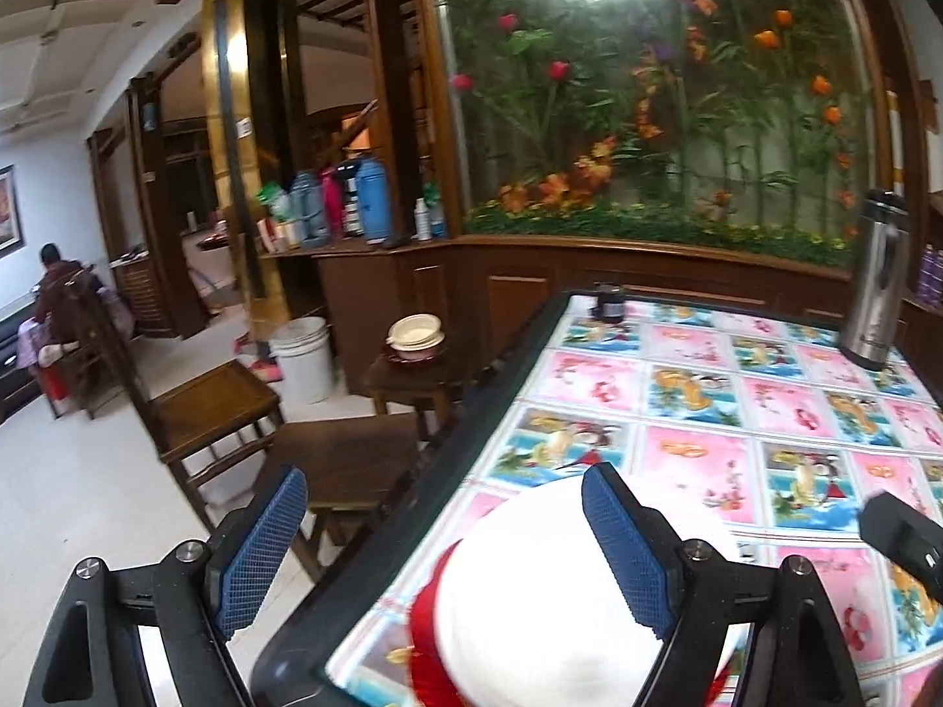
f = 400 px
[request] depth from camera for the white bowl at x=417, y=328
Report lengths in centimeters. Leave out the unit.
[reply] 118.5
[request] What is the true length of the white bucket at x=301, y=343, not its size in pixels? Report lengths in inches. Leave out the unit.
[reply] 17.3
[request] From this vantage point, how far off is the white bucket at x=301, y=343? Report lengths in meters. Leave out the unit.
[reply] 1.838
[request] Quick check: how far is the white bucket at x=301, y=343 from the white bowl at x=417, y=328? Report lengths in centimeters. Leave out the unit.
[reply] 88.6
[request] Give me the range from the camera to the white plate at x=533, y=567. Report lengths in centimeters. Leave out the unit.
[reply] 18.3
